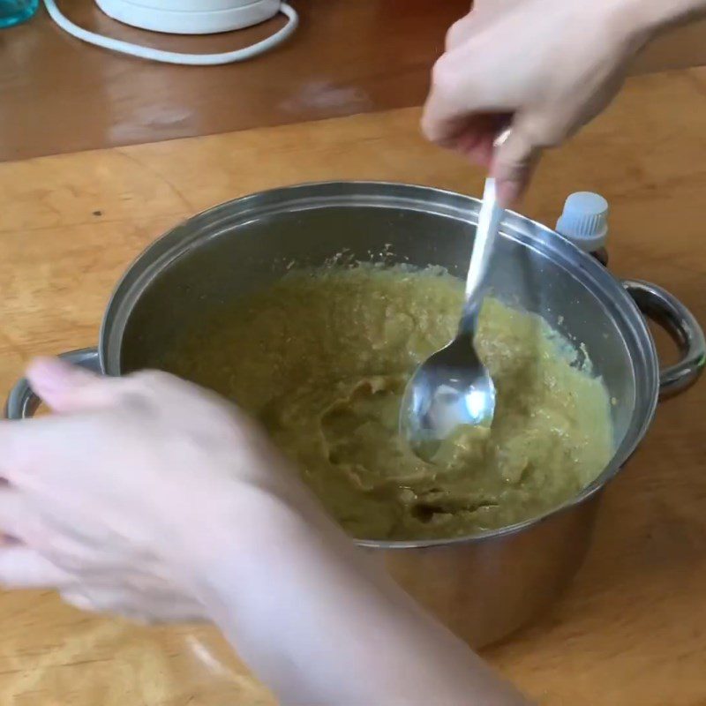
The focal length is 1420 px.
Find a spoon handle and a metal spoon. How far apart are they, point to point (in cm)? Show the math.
Spoon handle: pixel (481, 255), depth ≈ 66.6 cm
Metal spoon: pixel (458, 360), depth ≈ 69.5 cm
Gap in the image plane ≈ 5.0 cm
Depth gap = 69.5 - 66.6 = 2.9 cm
Distance = √(gap in the image plane² + depth gap²) = √(5.0² + 2.9²) = 5.8 cm
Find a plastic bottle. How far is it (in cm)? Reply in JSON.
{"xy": [586, 223], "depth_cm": 68.6}
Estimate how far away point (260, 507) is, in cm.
45.9
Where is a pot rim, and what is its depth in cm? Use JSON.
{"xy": [380, 198], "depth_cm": 69.9}
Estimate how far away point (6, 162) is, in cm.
81.3
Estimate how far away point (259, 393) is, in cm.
72.8
